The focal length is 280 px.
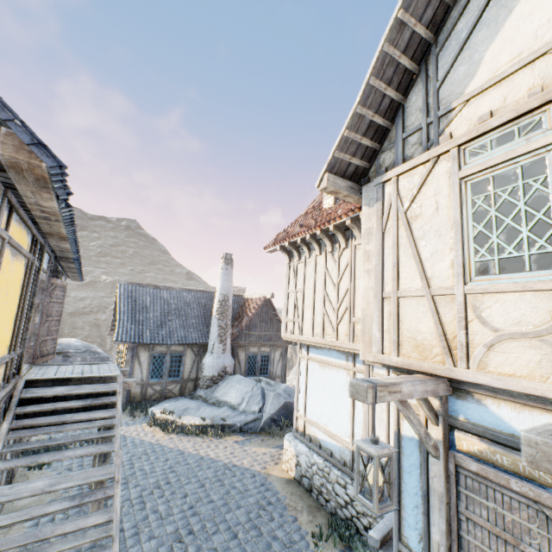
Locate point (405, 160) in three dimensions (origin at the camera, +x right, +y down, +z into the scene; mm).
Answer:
(2109, -1871, 4484)

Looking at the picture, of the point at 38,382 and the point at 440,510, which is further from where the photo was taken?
the point at 38,382

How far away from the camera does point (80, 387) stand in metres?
5.82

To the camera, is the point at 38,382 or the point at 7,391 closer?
the point at 7,391

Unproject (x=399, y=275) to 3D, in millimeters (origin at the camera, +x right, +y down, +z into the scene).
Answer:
(1818, -6, 4055)

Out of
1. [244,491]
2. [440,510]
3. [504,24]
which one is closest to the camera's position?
[440,510]

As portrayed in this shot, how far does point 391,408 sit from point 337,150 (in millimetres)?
5271

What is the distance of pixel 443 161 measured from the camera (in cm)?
369

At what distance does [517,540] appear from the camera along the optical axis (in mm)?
2680

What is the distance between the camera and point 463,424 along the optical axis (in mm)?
3227

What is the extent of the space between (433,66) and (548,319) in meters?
3.96

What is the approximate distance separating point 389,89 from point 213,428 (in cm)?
1203

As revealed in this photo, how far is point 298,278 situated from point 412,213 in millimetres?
4835

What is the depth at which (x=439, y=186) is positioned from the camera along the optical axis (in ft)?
12.1

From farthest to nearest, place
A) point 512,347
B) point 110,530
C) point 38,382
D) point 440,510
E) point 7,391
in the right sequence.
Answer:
point 38,382 → point 7,391 → point 110,530 → point 440,510 → point 512,347

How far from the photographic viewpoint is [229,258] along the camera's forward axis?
15.9 metres

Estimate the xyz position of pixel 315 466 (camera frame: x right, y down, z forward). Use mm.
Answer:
(1046, 5068, 7355)

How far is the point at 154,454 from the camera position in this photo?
8.91m

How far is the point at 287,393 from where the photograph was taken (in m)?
12.6

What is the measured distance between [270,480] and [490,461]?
266 inches

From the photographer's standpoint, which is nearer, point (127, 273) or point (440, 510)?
point (440, 510)

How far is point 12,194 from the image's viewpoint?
347 centimetres

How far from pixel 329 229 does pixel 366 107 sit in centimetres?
277
